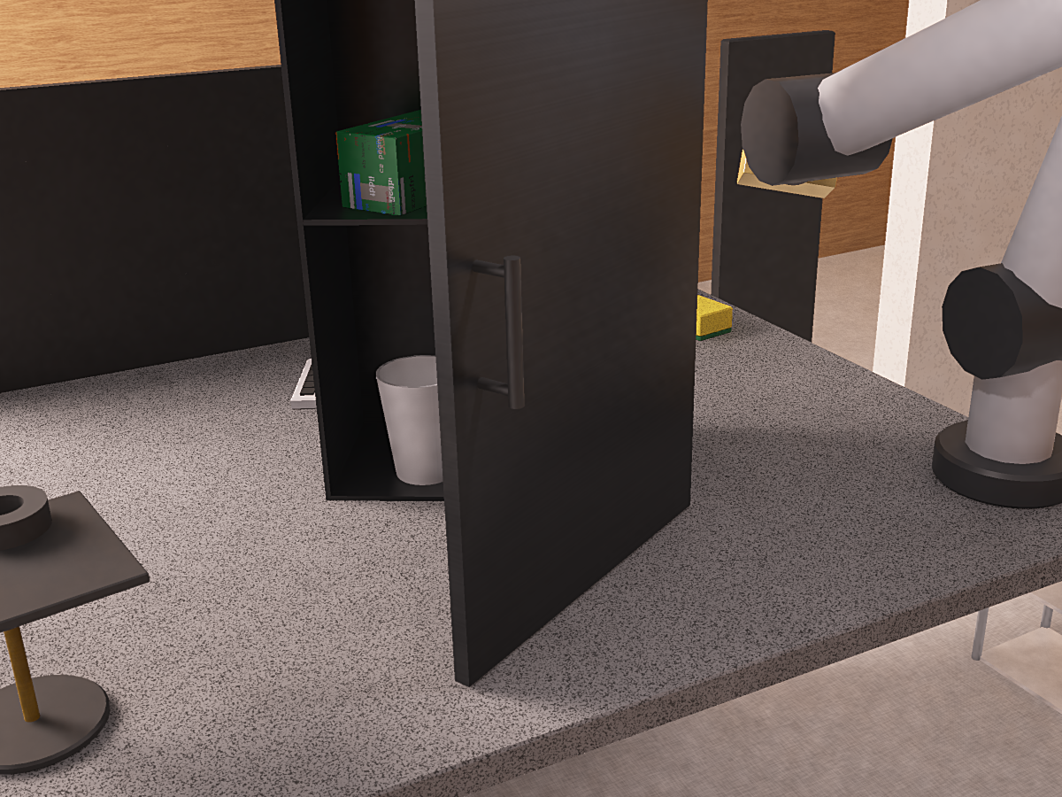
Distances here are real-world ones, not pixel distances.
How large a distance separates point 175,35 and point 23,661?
271.3 cm

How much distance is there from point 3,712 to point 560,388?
471mm

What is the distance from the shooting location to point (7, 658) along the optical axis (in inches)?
36.64

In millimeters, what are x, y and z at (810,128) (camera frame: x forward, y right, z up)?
(1145, 271, 262)

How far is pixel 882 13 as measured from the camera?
4348 mm

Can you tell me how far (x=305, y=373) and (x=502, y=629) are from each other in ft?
2.06

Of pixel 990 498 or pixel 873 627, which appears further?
pixel 990 498

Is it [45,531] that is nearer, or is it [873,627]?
[45,531]

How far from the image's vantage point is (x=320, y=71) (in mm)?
1115

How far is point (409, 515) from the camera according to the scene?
1.13m

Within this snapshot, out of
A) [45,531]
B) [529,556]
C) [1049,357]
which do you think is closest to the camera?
[45,531]

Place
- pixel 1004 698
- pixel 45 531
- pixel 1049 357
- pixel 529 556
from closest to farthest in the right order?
pixel 45 531, pixel 529 556, pixel 1049 357, pixel 1004 698

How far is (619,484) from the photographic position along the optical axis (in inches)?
39.53

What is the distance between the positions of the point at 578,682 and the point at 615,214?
14.00 inches

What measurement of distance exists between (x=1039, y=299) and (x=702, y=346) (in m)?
0.53

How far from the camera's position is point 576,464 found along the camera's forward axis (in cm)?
93.7

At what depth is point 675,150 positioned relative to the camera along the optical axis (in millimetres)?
958

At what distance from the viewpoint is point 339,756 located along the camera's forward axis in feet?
2.67

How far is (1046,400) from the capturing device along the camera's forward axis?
110.0cm

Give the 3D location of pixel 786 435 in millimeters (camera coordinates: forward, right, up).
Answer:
(1275, 276, -40)

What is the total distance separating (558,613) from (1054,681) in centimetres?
152.8

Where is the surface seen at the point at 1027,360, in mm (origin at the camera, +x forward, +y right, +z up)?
(1060, 447, 34)

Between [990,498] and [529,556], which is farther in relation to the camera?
[990,498]
